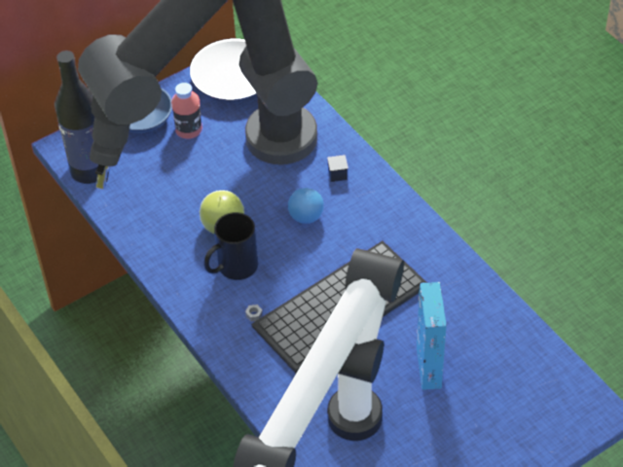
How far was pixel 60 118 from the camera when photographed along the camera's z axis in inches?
106.16

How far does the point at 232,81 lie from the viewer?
9.793 feet

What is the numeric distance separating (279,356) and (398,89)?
1.52m

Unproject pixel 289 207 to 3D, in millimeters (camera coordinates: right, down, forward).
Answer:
(-41, -48, 2717)

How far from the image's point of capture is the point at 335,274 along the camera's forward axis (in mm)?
2646

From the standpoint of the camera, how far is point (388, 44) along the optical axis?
4.03 m

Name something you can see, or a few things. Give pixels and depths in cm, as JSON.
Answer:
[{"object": "mug", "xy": [234, 247], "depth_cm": 259.2}, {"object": "box", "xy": [430, 336], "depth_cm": 238.3}]

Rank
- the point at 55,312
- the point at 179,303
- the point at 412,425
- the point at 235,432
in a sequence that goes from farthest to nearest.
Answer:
the point at 55,312, the point at 235,432, the point at 179,303, the point at 412,425

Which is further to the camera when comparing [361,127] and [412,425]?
[361,127]

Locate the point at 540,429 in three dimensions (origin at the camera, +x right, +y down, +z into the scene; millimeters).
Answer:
(383, 328, 2449)

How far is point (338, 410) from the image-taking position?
2.44 metres

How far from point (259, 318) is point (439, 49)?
5.337 feet

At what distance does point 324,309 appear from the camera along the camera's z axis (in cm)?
259.7

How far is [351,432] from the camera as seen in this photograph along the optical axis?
2419 mm

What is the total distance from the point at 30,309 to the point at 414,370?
127.7 cm

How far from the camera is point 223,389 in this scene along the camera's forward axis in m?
2.53

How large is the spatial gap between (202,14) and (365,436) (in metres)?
0.76

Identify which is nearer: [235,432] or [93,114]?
[93,114]
